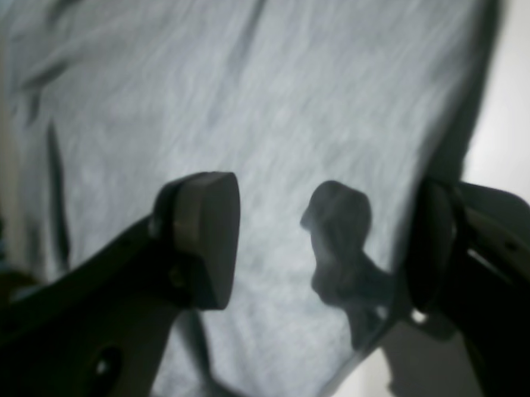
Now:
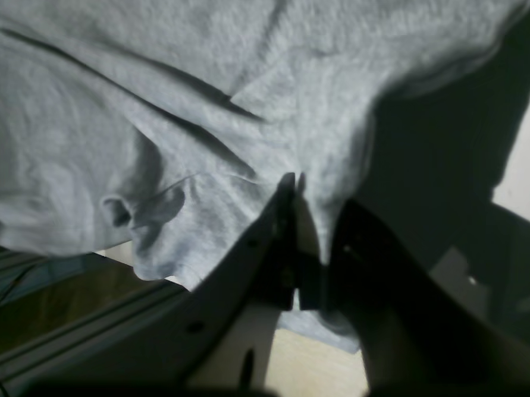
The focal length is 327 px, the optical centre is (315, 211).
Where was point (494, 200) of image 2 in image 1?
moved
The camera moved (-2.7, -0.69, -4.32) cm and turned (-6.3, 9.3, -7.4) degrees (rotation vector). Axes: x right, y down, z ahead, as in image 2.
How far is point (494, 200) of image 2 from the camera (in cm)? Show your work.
Match in image 1: it moved, so can't triangulate
Depth ≈ 13.3 cm
